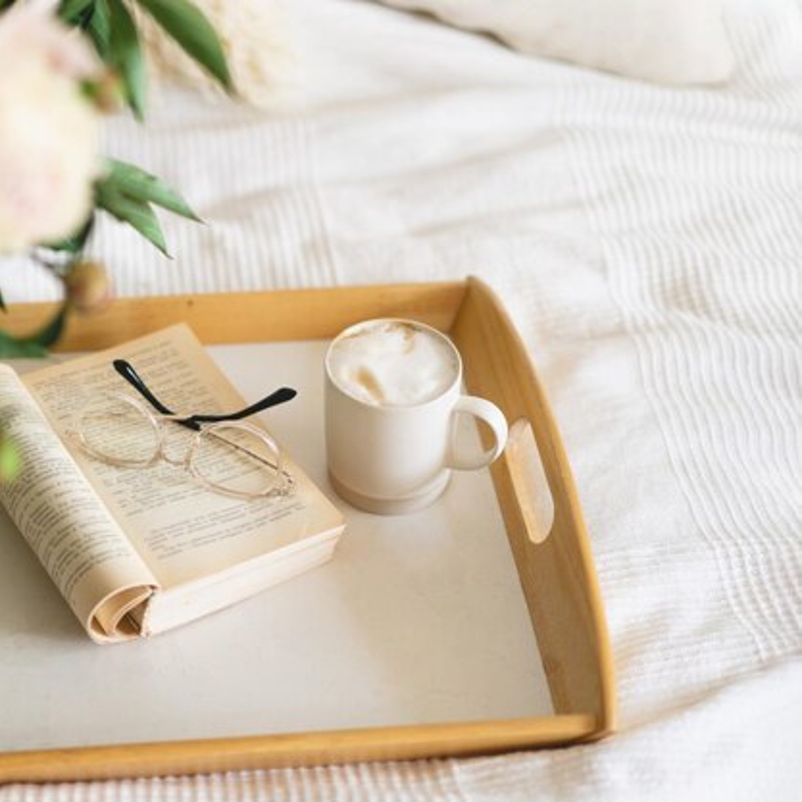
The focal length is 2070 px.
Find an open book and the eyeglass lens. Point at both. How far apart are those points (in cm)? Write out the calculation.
Open book: pixel (143, 512), depth ≈ 120.2 cm
Eyeglass lens: pixel (235, 460), depth ≈ 124.0 cm
Offset across the image ≈ 6.2 cm
Depth offset = 124.0 - 120.2 = 3.8 cm
Distance = √(offset across the image² + depth offset²) = √(6.2² + 3.8²) = 7.3 cm
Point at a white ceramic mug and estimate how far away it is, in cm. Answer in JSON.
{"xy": [402, 439], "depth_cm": 120.2}
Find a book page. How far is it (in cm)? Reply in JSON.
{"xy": [168, 487], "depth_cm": 122.0}
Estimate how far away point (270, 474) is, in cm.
123.1
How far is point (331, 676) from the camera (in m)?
1.168
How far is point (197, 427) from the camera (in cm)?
125.9
